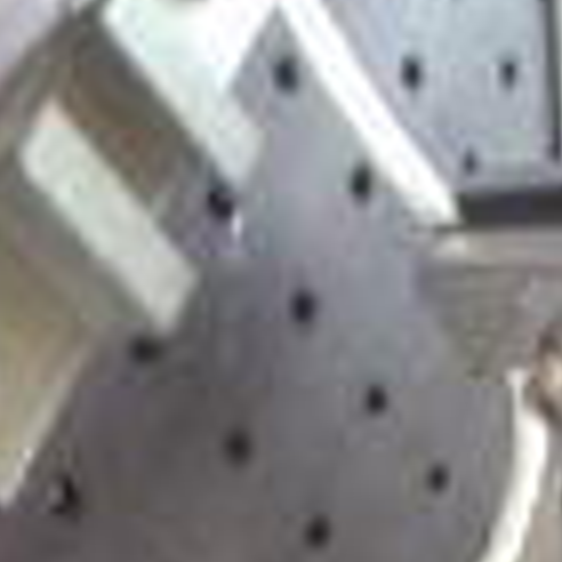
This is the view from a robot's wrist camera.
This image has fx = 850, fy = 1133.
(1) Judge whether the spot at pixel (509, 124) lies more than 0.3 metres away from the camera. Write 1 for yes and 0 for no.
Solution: 0
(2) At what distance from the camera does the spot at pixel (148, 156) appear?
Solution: From where the picture was taken, the spot at pixel (148, 156) is about 0.143 metres away.
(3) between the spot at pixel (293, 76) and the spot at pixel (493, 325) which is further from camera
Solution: Between the spot at pixel (493, 325) and the spot at pixel (293, 76), the one that lies farther from the camera is the spot at pixel (293, 76).
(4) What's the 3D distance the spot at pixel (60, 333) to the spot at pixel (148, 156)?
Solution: The segment joining the spot at pixel (60, 333) and the spot at pixel (148, 156) has a length of 0.027 metres.
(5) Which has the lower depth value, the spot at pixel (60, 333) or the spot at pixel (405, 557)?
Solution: For the spot at pixel (60, 333) versus the spot at pixel (405, 557), closer to the camera is the spot at pixel (60, 333).
